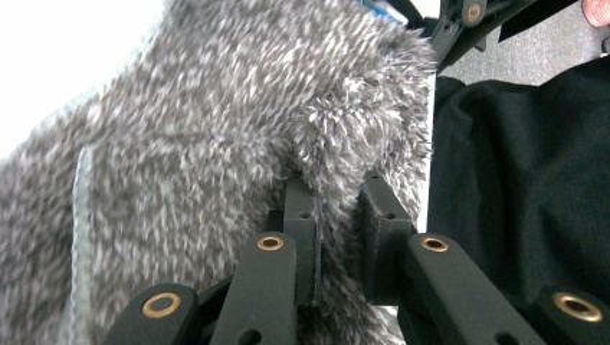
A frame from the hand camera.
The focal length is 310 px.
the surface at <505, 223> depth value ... 0.25 meters
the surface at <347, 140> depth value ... 0.09 meters
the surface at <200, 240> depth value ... 0.09 meters
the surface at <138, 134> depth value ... 0.09 meters
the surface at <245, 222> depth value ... 0.10 meters
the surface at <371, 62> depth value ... 0.10 meters
